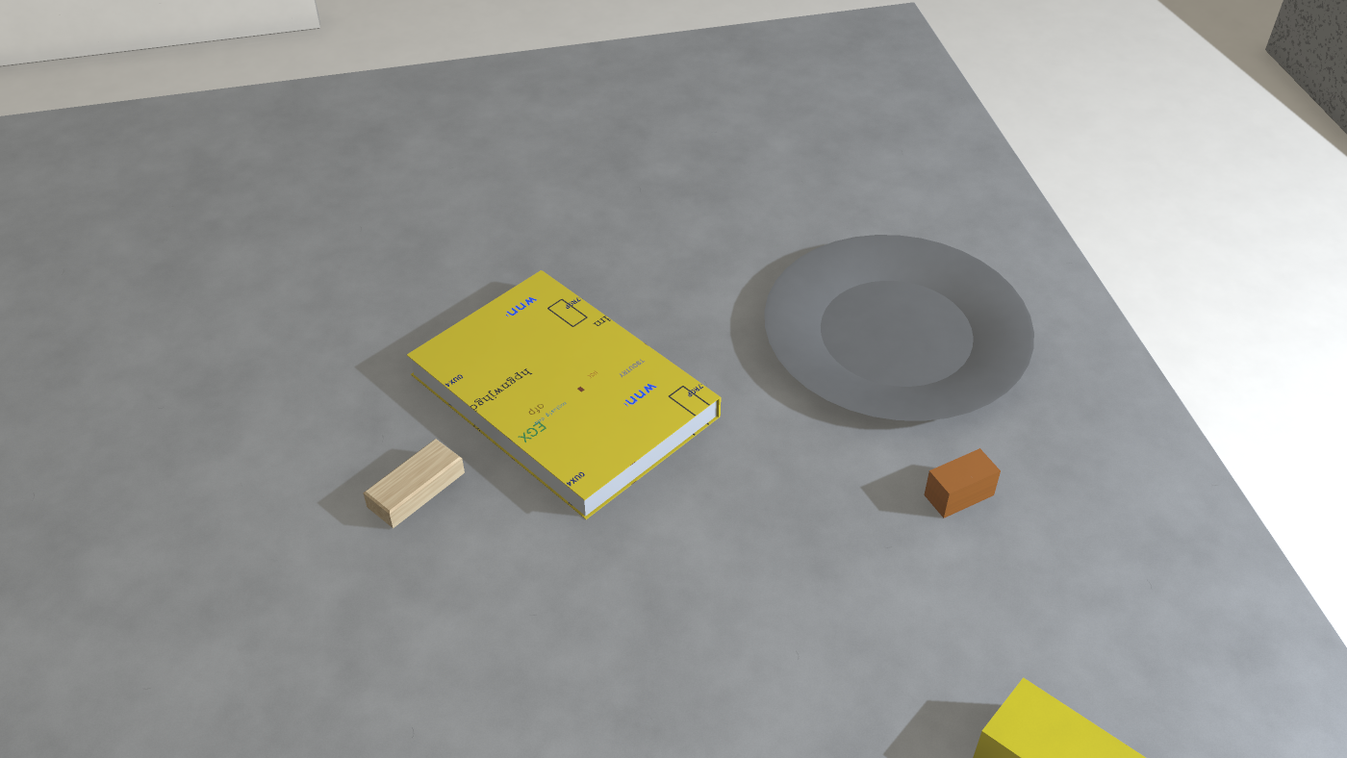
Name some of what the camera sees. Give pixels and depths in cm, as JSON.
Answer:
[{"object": "plate", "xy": [899, 327], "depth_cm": 104.3}]

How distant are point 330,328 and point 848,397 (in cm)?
40.8

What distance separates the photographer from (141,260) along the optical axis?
110.5cm

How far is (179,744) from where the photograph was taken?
80.1cm

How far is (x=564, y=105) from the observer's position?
1.26 metres

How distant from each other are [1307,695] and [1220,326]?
1.33 metres

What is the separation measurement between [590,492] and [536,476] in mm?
56

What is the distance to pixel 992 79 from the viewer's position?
2509 mm

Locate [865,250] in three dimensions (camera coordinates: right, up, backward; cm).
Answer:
(15.8, 10.5, -109.4)

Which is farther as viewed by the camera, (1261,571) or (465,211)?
(465,211)

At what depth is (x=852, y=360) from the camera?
1.02m

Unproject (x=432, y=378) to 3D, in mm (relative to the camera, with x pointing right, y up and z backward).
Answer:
(-179, 0, -990)

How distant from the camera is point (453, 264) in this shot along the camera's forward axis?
1.10 meters

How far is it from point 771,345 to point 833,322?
6.4 cm

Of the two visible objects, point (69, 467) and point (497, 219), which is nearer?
point (69, 467)

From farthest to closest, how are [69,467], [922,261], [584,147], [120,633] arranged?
[584,147]
[922,261]
[69,467]
[120,633]

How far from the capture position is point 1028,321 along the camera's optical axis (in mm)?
1032

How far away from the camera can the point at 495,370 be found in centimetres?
98.6
